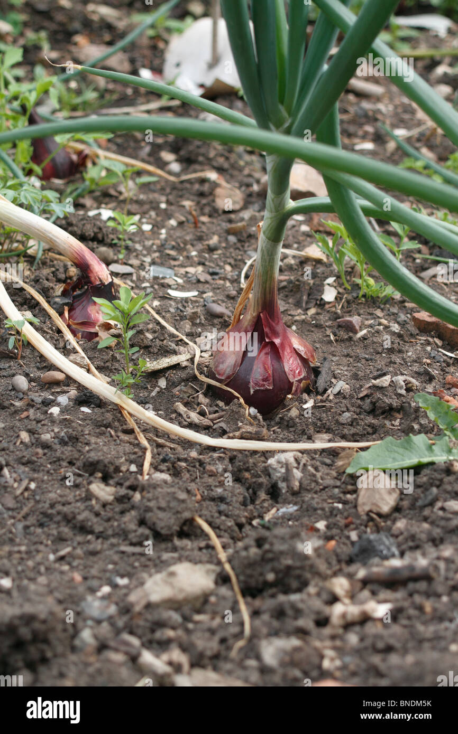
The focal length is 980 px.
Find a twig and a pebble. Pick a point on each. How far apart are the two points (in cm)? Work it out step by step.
Twig: pixel (232, 581), depth ≈ 49.4 cm
Pebble: pixel (176, 586), depth ≈ 48.6 cm
Gap in the image plane ≈ 2.8 cm
Depth gap = 49.4 - 48.6 = 0.8 cm
Total distance = √(gap in the image plane² + depth gap²) = √(2.8² + 0.8²) = 2.9 cm
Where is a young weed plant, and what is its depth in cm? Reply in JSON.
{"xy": [125, 323], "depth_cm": 59.6}
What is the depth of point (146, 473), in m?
0.56
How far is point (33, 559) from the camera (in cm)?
50.8
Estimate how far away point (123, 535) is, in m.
0.53
